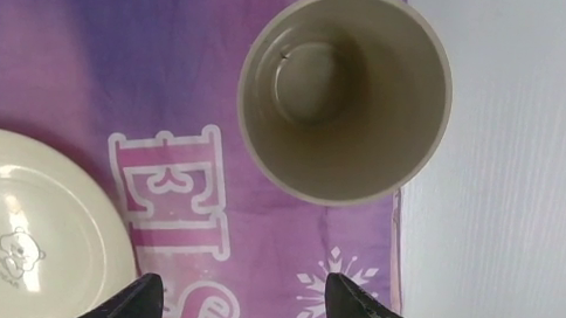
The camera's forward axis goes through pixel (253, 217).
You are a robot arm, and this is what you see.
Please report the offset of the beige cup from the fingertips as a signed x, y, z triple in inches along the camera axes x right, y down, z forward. (2.5, -4.2, 6.0)
